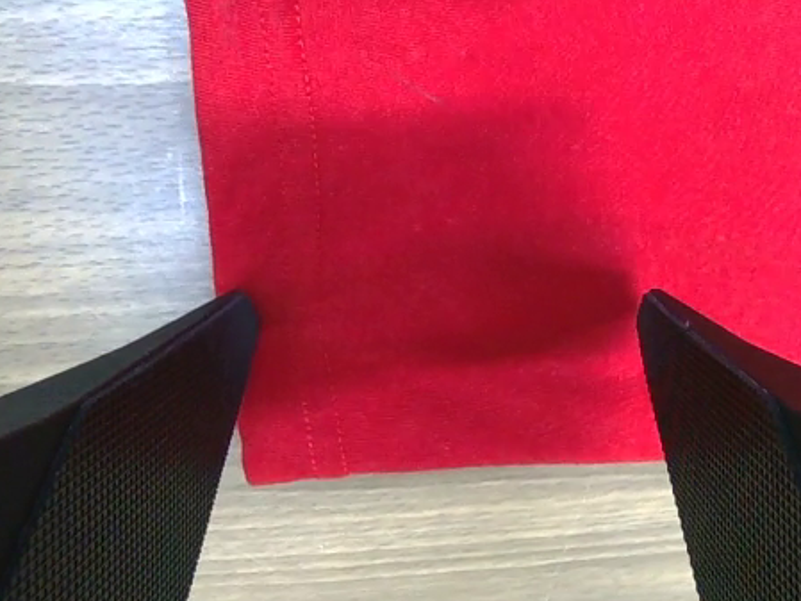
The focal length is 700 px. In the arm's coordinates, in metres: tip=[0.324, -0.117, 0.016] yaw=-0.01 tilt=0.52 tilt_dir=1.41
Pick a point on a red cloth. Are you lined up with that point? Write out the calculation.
Red cloth: pixel (737, 84)
Going straight down, the gripper lands at: (442, 290)
Offset right in the picture ~ 0.061 m
Offset up in the picture ~ 0.043 m
Picture right, in the arm's axes = (cos(yaw), sin(yaw)) = (cos(-0.01), sin(-0.01)) = (1.000, -0.010)
Picture up, in the arm's axes = (-sin(yaw), cos(yaw)) = (0.010, 1.000)
Move = offset right * picture right + offset up * picture up = 0.061 * (1.000, -0.010) + 0.043 * (0.010, 1.000) = (0.061, 0.042) m
Goal = tip + move = (0.324, -0.117) + (0.061, 0.042) = (0.385, -0.075) m
Distance to move = sqrt(0.061**2 + 0.042**2) = 0.074 m
Lined up (within 0.02 m)? 0.074 >= 0.02, so no
